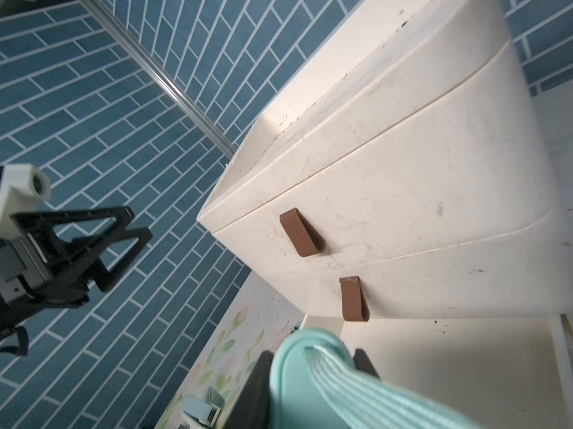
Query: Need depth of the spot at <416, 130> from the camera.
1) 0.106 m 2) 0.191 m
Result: 1) 0.106 m
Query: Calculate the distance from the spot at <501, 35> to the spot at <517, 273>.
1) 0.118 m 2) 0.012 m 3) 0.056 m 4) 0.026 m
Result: 1) 0.118 m
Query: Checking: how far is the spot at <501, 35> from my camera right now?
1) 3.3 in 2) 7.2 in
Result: 1) 3.3 in
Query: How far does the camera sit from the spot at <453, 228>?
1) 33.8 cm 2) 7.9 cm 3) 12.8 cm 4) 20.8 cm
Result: 3) 12.8 cm
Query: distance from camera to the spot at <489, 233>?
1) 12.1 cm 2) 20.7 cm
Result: 1) 12.1 cm
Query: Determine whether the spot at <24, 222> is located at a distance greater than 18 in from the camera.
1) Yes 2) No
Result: 2) No
